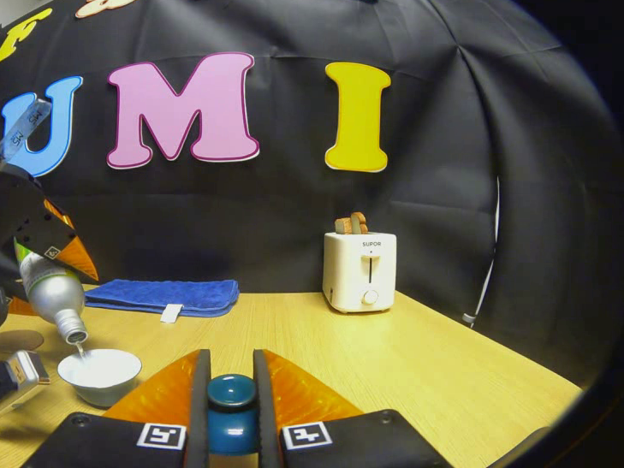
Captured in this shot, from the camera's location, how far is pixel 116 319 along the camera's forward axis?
15.90 inches

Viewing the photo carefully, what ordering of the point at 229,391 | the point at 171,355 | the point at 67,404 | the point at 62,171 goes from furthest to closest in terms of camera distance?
1. the point at 62,171
2. the point at 171,355
3. the point at 67,404
4. the point at 229,391

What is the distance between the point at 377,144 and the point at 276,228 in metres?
0.344

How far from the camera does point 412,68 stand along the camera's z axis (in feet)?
1.887

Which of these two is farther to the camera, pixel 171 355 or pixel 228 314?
pixel 228 314

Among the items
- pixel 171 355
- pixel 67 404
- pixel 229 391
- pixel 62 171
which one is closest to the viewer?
pixel 229 391

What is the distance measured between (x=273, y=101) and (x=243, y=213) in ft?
1.039

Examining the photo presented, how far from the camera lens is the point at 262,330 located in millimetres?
440

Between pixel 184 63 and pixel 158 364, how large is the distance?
729 mm

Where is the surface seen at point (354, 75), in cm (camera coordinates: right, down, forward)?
(13.6, -42.7, 56.5)

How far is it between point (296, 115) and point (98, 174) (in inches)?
20.92

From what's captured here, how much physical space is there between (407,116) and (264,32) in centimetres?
43.3

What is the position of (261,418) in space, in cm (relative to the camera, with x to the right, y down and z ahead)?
(-1.1, 7.1, 7.3)

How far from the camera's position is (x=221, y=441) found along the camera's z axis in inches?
2.71

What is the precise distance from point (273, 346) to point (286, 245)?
1.120ft

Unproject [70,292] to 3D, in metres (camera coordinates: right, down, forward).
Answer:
(-0.215, 0.063, 0.173)

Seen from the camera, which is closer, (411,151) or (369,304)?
(369,304)

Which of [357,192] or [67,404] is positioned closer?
[67,404]

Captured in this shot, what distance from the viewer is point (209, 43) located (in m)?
0.504

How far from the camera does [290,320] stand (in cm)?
50.3

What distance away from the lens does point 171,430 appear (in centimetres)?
5.2

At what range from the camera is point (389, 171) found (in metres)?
0.655

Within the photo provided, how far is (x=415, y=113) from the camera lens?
60.8cm
